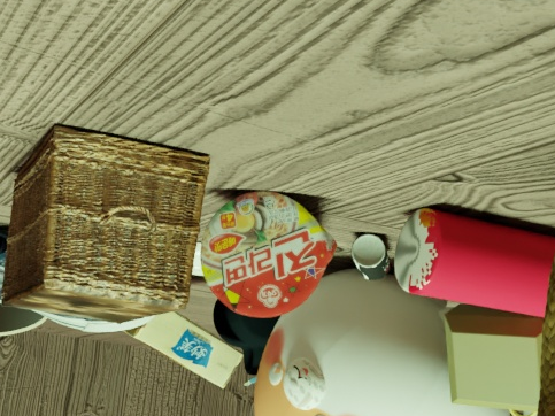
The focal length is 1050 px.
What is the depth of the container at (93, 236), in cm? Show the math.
Edge pixels: (11, 207), (198, 237)
Real size ≈ 14.4 cm
Size in pixels = √((198 - 11)² + (237 - 207)²) = 189 px
Depth = focal length × real size / size in pixels = 1050 × 14.4 / 189 = 80.0 cm
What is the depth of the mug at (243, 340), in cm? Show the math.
Edge pixels: (273, 317), (250, 376)
Real size ≈ 8.2 cm
Size in pixels = √((273 - 250)² + (376 - 317)²) = 63 px
Depth = focal length × real size / size in pixels = 1050 × 8.2 / 63 = 136.7 cm
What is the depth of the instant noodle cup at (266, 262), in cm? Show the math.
Edge pixels: (198, 255), (333, 255)
Real size ≈ 11.3 cm
Size in pixels = 333 - 198 = 135 px
Depth = focal length × real size / size in pixels = 1050 × 11.3 / 135 = 87.9 cm
